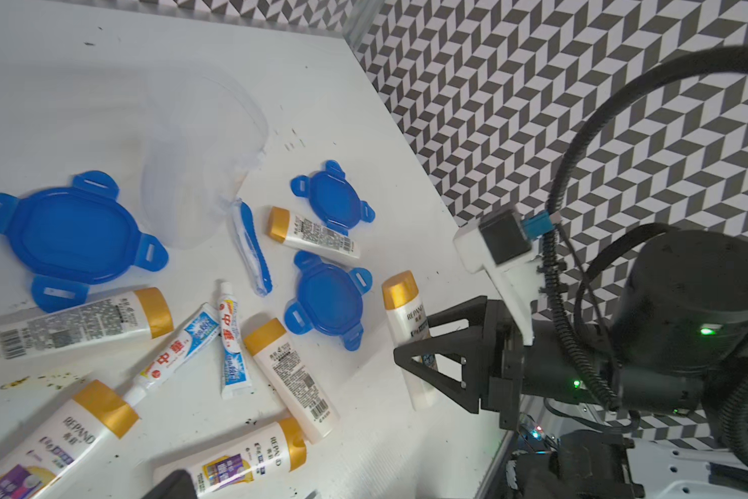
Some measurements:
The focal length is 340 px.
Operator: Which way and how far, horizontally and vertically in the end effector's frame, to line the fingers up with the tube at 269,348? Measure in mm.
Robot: You'd move 74 millimetres to the left and 114 millimetres down.
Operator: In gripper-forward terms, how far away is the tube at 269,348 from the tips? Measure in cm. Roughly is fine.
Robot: It's 21 centimetres.
